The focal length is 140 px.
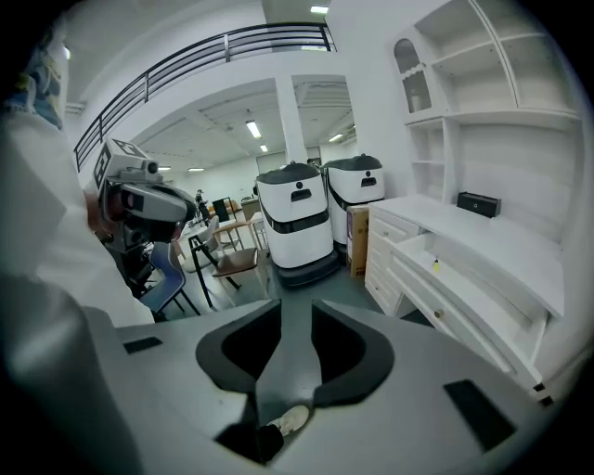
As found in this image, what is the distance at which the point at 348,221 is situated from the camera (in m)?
1.089

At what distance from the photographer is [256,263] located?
1.057 metres

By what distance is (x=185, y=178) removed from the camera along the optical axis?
165.33 inches

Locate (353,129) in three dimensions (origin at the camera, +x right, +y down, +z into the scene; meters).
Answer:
(1.834, -3.517, 3.846)

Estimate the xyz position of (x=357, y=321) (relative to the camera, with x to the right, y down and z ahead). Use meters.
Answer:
(0.035, 0.050, 0.070)

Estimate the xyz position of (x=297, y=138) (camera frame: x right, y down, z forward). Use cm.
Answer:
(-0.6, -120.7, 155.6)

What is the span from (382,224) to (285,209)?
2.158ft

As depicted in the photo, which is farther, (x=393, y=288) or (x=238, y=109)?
(x=238, y=109)

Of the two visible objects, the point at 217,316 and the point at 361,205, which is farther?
the point at 361,205

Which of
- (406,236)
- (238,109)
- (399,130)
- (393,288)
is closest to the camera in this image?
(406,236)

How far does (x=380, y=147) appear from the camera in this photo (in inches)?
48.38

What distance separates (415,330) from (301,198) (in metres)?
1.028

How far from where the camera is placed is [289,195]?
0.984 metres

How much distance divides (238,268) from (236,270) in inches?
1.01

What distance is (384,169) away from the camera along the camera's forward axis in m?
1.300

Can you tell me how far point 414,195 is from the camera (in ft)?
2.685

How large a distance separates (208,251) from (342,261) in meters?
1.300

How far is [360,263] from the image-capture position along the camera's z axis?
46.17 inches

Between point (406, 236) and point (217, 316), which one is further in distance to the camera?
point (406, 236)

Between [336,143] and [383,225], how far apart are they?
517.3cm

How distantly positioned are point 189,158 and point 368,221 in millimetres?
5261

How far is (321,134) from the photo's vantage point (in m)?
4.403

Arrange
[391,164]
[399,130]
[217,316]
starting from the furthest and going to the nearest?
[391,164] > [399,130] > [217,316]
